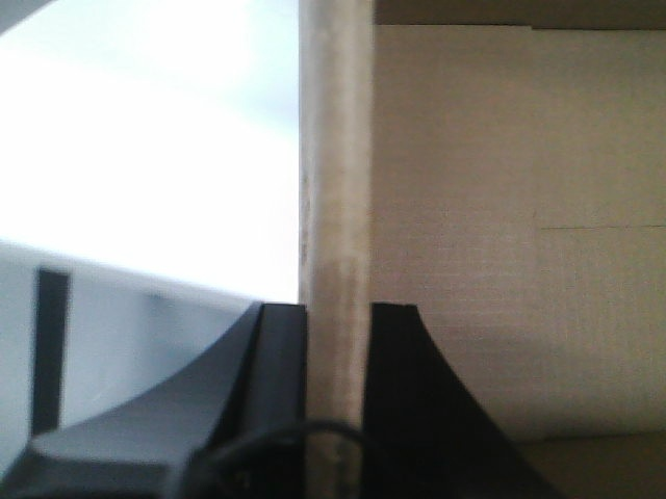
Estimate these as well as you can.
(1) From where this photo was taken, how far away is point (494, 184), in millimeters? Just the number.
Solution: 310
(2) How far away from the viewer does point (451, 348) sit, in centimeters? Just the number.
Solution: 29.7
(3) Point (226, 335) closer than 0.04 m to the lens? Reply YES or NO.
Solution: NO
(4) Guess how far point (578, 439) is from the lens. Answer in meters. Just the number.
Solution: 0.302
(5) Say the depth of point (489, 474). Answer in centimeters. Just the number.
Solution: 6.4
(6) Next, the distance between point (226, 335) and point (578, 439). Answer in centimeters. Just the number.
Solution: 28.3
